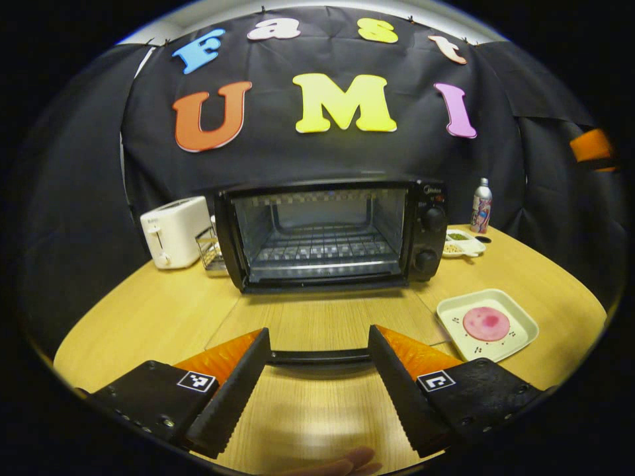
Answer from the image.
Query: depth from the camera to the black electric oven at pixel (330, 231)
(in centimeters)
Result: 46.2
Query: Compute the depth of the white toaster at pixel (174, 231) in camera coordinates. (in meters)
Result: 0.385
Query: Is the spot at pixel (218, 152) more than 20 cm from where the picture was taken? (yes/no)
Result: yes
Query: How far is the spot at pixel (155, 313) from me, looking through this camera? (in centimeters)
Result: 26.9
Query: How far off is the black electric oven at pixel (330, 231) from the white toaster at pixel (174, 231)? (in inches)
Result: 13.7
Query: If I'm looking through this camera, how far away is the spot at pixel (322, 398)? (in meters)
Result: 0.150
